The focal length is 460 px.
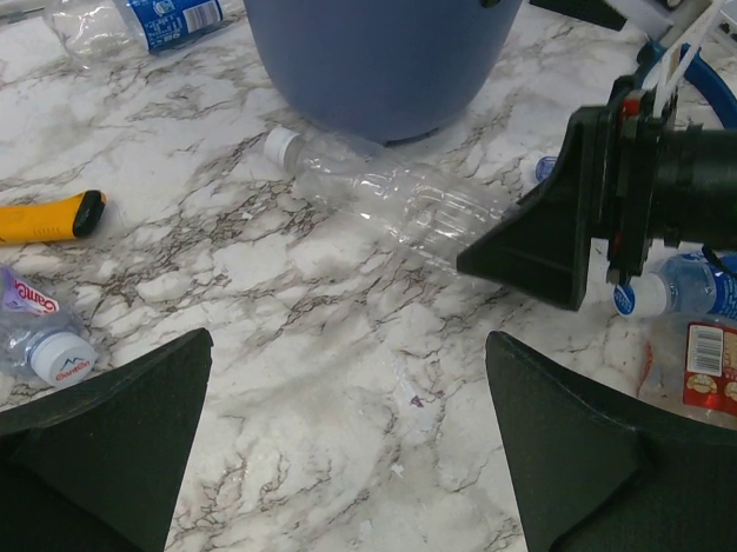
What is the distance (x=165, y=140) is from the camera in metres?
0.401

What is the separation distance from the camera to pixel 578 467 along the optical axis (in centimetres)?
8.5

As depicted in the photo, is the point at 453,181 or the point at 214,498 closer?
the point at 214,498

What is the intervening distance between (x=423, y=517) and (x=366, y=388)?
89 millimetres

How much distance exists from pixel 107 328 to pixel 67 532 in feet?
0.941

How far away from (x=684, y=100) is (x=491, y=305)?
0.301 m

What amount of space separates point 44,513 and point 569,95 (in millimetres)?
489

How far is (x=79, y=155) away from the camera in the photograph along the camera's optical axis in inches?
15.40

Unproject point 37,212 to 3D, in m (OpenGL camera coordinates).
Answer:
(-0.248, 0.048, -0.343)

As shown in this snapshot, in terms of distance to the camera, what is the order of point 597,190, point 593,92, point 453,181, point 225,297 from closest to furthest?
point 597,190
point 225,297
point 453,181
point 593,92

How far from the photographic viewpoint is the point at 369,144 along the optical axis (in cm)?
36.8

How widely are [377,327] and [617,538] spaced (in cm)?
26.8

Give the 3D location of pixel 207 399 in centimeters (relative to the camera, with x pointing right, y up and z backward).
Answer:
(-11.0, -8.5, -31.3)

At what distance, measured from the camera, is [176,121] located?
1.345 ft

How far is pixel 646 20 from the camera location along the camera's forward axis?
0.674 ft

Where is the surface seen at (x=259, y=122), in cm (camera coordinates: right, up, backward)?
(-9.7, 13.6, -41.3)

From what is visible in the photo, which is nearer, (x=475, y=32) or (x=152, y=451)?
(x=152, y=451)

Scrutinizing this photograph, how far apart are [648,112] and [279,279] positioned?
0.831 ft

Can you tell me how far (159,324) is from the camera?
0.333 meters

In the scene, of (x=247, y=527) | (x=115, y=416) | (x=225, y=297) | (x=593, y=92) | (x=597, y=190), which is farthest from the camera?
(x=593, y=92)

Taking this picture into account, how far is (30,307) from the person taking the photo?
1.004 feet

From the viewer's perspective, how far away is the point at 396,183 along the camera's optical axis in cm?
38.7

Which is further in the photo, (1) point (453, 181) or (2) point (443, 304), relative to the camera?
(1) point (453, 181)
